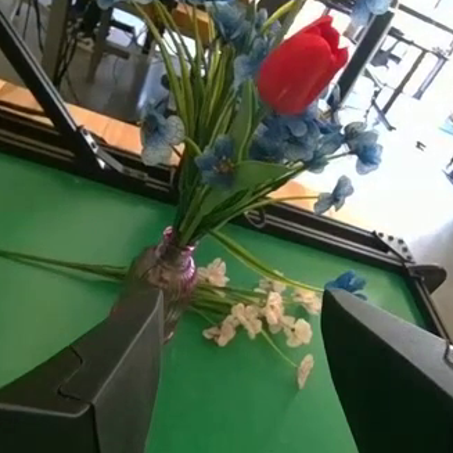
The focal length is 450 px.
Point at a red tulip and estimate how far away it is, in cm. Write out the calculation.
Location: (301, 67)
Opposite edges: (266, 103), (337, 32)
Size in the image = sqrt((337 - 266)**2 + (103 - 32)**2) = 100 px
Actual size ~ 4.5 cm
Depth = focal length * actual size / size in the image = 450 * 4.5 / 100 = 20.2 cm
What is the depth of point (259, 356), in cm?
48.0
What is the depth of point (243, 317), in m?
0.47
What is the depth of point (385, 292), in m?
0.66
